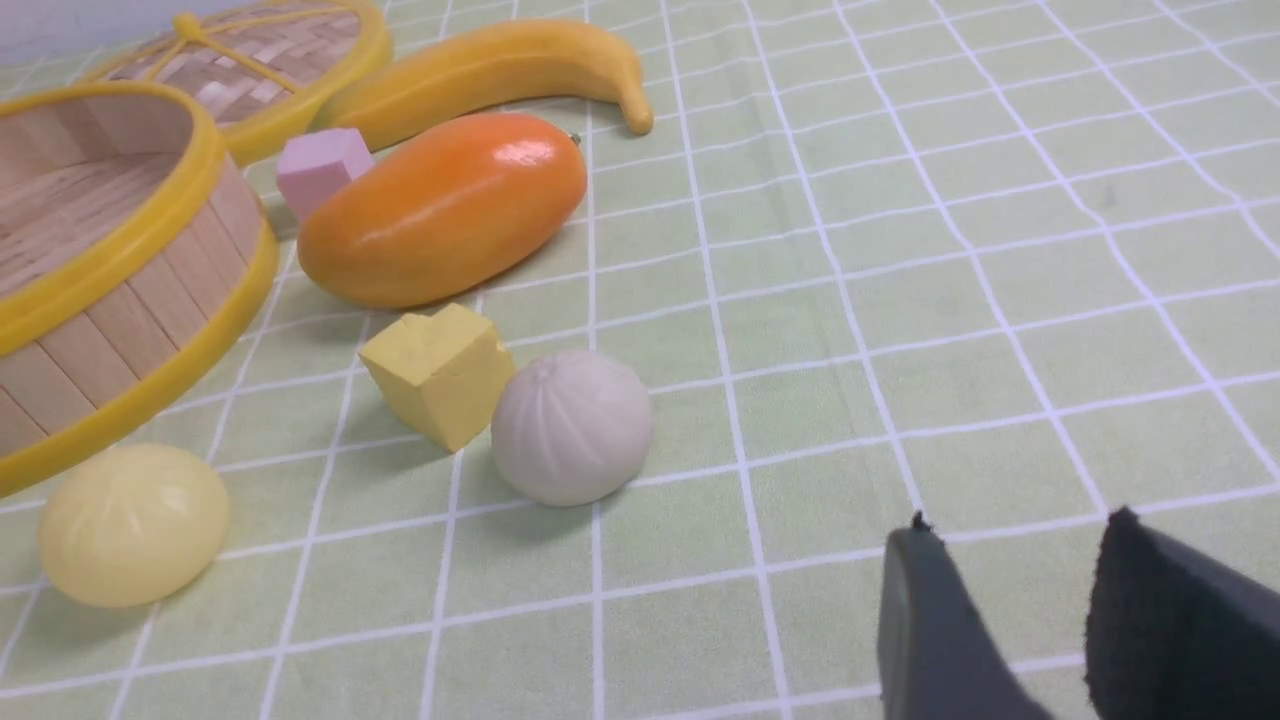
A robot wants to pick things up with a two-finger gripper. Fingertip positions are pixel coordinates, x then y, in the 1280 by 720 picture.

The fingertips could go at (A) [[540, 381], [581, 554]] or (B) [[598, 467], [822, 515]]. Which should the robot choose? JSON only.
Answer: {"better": "A", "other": "finger_hits_object"}

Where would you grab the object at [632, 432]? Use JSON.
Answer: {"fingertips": [[453, 505], [714, 420]]}

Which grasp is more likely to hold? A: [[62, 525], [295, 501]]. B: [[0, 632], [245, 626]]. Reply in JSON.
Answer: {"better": "A", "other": "slips"}

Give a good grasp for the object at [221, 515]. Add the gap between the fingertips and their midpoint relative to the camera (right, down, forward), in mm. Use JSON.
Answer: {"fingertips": [[44, 631], [255, 466]], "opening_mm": 78, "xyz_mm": [-166, 55, 300]}

